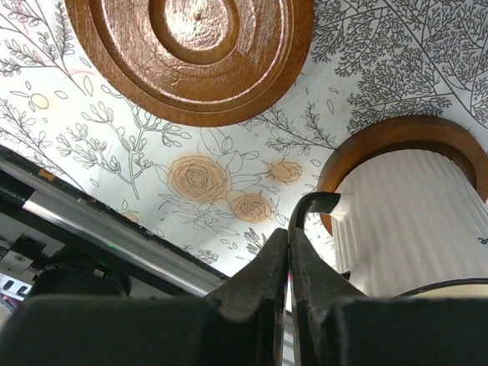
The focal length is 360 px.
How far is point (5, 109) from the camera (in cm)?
20.0
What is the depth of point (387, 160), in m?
0.202
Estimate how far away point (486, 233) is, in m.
0.154
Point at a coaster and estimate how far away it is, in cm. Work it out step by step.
Pixel: (197, 47)
Opposite edges: (88, 55), (306, 55)
Size in the image = 306 - 88 = 218 px
Actual size ≈ 10.4 cm
Distance = focal length · actual size / size in the image = 360 · 10.4 / 218 = 17.2 cm
